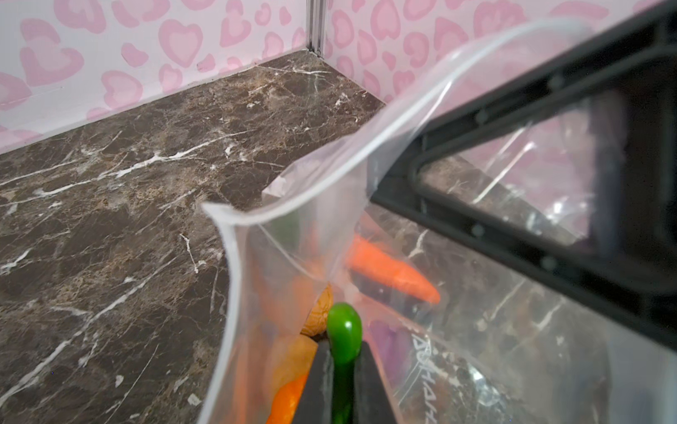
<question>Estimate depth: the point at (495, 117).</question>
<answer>roughly 71mm</answer>
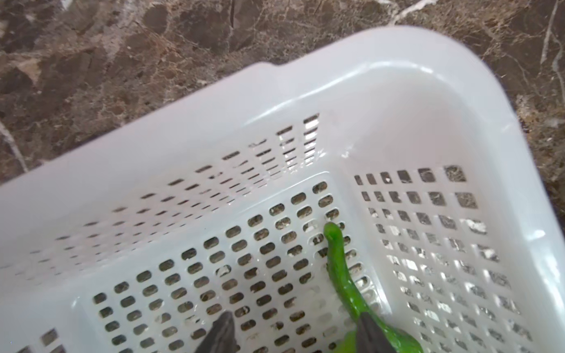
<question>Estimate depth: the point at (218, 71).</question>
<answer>roughly 183mm</answer>
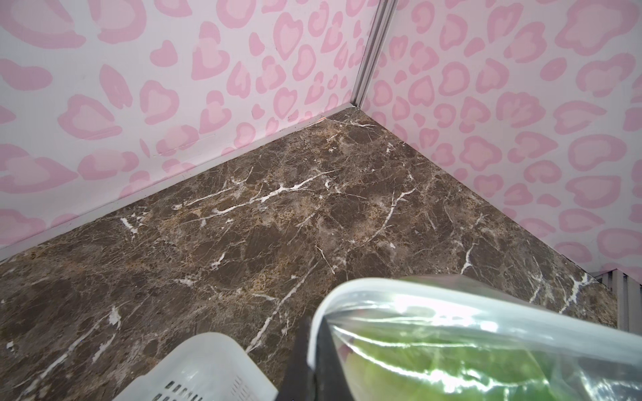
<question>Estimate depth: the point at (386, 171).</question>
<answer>roughly 541mm</answer>
